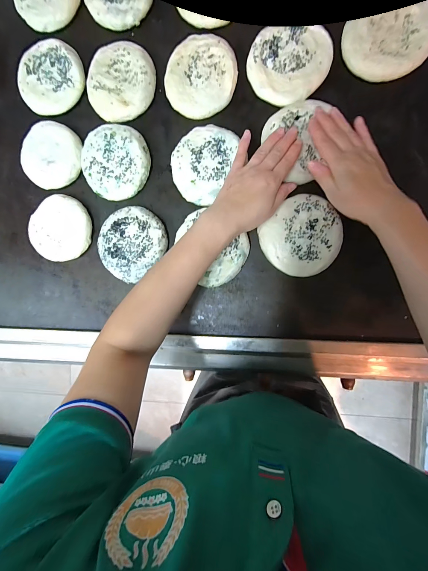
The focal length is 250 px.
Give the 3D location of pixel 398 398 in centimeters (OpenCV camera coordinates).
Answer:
(88.8, 54.2, 122.4)

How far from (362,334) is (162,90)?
1.708 ft

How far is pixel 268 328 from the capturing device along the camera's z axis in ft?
1.377

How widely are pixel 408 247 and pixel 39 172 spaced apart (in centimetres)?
57.6

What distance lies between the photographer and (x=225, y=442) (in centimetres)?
23.1

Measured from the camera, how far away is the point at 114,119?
0.436 metres

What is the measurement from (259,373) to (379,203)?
46.9 cm

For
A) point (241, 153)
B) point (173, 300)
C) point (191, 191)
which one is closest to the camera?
point (173, 300)

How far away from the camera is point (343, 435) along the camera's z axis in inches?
10.81

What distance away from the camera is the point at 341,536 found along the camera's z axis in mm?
159

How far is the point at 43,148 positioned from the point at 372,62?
540 millimetres

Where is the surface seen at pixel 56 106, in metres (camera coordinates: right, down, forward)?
(-0.279, -0.317, 0.450)

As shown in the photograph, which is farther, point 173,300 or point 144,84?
point 144,84

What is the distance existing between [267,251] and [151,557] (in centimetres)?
35.2

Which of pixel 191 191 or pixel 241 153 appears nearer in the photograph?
pixel 241 153

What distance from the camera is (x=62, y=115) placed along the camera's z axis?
45.5 centimetres

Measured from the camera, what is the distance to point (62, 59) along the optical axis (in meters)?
0.437

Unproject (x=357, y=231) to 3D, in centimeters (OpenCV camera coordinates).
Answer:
(21.5, -8.1, 37.9)

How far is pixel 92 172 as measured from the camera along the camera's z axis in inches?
16.89

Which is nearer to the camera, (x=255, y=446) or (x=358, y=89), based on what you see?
(x=255, y=446)

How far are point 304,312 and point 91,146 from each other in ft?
1.478

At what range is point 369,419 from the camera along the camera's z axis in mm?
1289

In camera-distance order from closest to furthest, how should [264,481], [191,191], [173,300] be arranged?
[264,481]
[173,300]
[191,191]
